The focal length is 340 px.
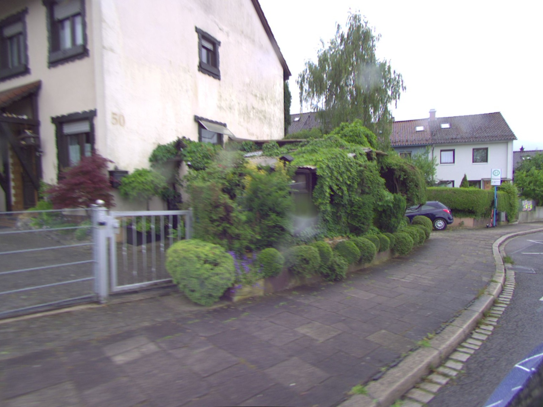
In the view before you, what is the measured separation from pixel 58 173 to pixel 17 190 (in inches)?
78.3

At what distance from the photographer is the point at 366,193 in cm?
775

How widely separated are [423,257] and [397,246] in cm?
80

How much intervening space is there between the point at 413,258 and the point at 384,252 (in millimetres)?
925

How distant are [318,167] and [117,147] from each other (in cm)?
433

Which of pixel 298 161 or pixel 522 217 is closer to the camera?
pixel 298 161

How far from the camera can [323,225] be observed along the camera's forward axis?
7.04 meters

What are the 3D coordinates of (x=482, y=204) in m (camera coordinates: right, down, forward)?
(11.19, 0.03, 18.41)

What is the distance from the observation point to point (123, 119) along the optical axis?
7301 millimetres

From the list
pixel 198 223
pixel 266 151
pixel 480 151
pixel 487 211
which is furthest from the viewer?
pixel 480 151

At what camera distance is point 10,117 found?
24.8 feet

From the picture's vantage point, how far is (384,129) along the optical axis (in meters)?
25.0

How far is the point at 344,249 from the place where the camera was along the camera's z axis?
20.3 feet

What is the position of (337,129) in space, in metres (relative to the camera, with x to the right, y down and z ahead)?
(2.26, -2.45, 11.65)

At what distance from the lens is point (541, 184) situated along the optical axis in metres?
28.1

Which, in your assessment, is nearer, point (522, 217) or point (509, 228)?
point (509, 228)

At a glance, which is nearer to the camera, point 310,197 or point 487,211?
point 310,197

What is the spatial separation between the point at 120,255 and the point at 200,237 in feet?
8.83

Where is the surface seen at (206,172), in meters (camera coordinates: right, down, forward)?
(-1.29, -0.59, 6.67)

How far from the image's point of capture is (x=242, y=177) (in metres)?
5.98

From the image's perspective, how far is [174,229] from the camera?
458 centimetres

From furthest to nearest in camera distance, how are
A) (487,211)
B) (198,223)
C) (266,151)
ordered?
(487,211) > (266,151) > (198,223)

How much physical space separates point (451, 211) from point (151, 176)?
14.6m
